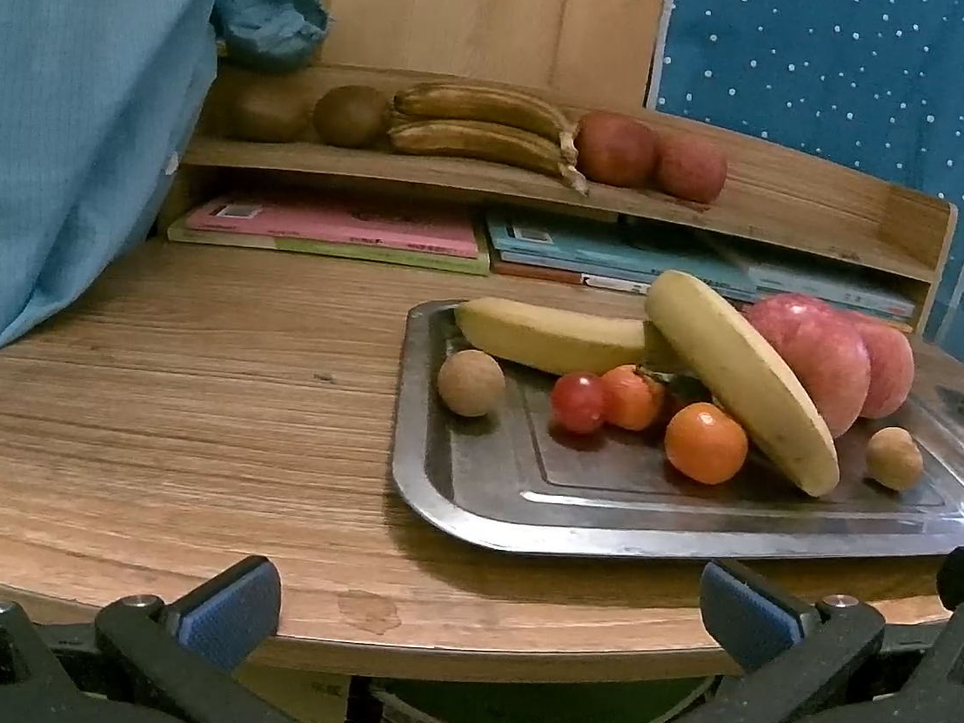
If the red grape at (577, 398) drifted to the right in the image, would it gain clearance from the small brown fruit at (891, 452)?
No
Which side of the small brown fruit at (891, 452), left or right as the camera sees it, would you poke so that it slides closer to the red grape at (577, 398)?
Right
